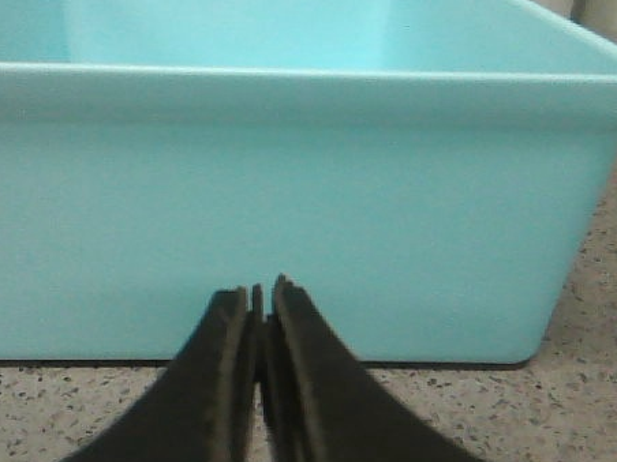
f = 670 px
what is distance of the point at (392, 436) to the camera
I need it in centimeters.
About 7.4 centimeters

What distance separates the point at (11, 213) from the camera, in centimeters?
About 17.9 centimeters

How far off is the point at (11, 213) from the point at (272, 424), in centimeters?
About 10.9 centimeters

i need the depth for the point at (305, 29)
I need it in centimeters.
About 46.2 centimeters

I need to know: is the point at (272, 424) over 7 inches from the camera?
No

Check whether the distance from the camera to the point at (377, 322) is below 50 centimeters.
Yes

